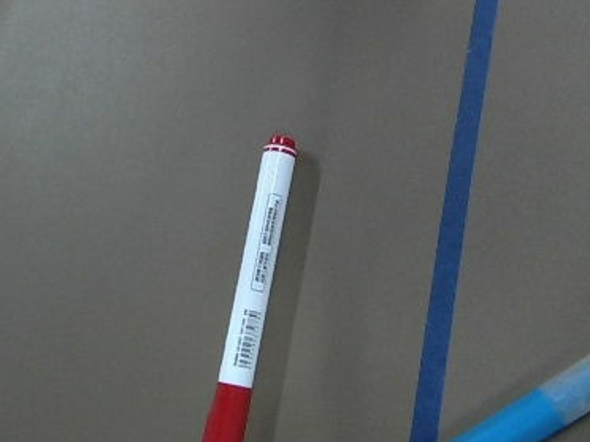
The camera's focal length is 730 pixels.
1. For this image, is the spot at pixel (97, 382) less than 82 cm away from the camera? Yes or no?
Yes
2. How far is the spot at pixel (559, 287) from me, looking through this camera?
Estimated at 29 cm.
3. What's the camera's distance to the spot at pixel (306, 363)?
Estimated at 32 cm.
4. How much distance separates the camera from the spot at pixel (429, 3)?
I'd estimate 35 cm.
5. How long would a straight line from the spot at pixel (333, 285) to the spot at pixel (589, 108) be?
Straight line: 13 cm.
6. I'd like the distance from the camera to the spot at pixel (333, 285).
The depth is 32 cm.
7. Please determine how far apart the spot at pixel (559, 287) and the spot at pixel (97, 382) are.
About 21 cm apart.
